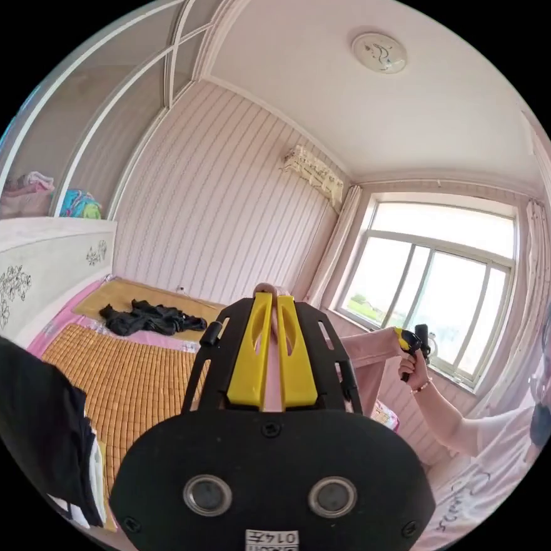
Camera distance of point (x=161, y=377)? Say it as you would aloud.
Two feet.

Depth to point (x=406, y=243), please. Say it as you would aloud.
Six feet.

depth from camera for point (x=318, y=180)
Say it as you would aloud.
Seven feet.

